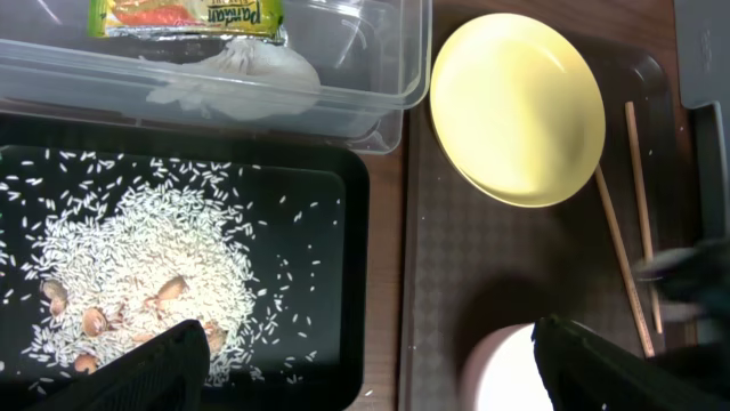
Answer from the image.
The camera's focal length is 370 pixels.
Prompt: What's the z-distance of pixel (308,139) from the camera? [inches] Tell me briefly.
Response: About 12 inches.

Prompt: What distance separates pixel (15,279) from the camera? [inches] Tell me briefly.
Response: About 10 inches from the camera.

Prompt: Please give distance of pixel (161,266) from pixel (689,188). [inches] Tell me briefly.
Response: Somewhere around 21 inches.

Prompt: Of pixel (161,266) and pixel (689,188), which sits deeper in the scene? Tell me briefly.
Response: That would be pixel (689,188).

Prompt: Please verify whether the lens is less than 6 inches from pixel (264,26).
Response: No.

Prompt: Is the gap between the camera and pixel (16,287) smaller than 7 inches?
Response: No.

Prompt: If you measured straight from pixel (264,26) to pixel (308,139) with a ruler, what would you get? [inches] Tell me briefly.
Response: Best guess: 4 inches.

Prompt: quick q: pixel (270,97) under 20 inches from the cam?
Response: Yes.

